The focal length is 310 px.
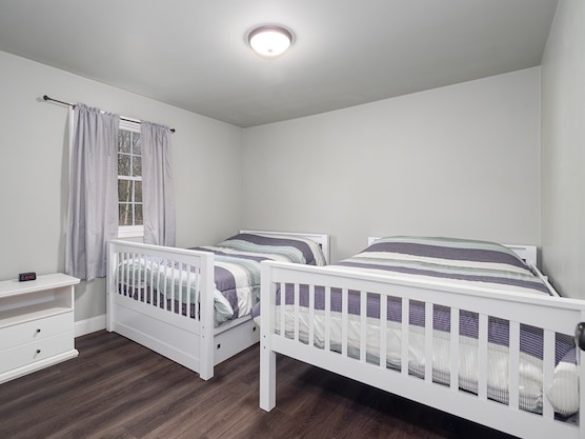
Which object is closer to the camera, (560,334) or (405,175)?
(560,334)

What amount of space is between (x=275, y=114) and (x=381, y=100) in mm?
1220

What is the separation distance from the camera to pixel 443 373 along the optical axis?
129cm

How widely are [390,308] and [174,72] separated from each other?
2.47 meters

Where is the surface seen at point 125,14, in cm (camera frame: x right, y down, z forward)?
(-100, -123, 182)

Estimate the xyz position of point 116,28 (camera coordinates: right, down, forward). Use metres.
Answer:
(-1.14, -1.23, 1.96)

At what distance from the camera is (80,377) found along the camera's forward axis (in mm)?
2016

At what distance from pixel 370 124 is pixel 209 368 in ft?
9.11

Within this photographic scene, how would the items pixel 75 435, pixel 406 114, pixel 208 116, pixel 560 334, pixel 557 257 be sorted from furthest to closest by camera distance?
pixel 208 116 → pixel 406 114 → pixel 557 257 → pixel 75 435 → pixel 560 334

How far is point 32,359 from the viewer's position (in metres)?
2.08

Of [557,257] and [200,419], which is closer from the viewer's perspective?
[200,419]

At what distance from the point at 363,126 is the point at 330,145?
1.39 feet

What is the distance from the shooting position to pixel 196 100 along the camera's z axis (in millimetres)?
3238

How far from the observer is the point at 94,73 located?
256 centimetres

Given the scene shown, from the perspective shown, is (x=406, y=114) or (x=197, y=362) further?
(x=406, y=114)

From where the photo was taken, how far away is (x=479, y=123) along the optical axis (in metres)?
2.82

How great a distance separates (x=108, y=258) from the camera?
8.95 ft

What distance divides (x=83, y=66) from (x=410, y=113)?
2.96m

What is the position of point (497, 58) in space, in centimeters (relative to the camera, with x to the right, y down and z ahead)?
(155, -122, 243)

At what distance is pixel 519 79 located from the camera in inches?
104

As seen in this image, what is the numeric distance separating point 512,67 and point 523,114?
382 mm

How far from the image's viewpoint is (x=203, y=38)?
2.08 metres

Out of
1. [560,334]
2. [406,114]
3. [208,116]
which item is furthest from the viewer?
[208,116]
